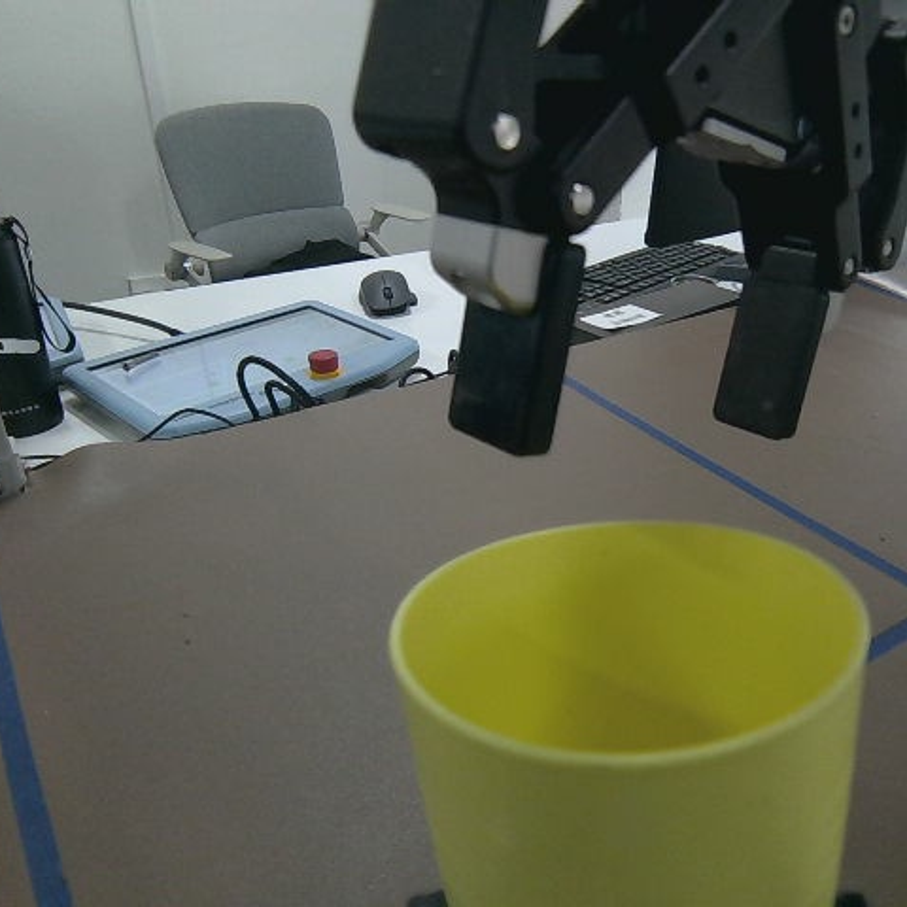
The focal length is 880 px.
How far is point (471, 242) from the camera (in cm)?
15.4
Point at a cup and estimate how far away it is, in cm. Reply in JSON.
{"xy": [633, 694], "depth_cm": 16.9}
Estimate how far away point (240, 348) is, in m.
0.914
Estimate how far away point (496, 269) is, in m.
0.155
